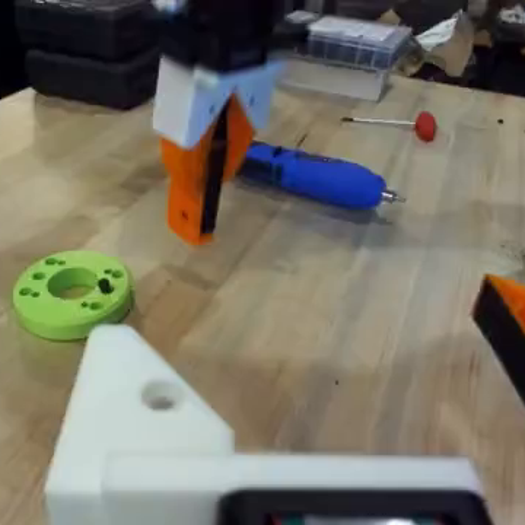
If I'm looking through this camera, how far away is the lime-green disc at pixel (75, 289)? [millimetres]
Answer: The camera is 428 mm from the lime-green disc at pixel (75, 289).
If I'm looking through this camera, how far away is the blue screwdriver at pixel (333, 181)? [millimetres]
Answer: The camera is 530 mm from the blue screwdriver at pixel (333, 181).
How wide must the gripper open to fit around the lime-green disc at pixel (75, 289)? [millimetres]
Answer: Something like 87 mm.
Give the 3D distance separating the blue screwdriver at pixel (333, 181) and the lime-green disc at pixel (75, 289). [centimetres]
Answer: Just about 27.0 cm.
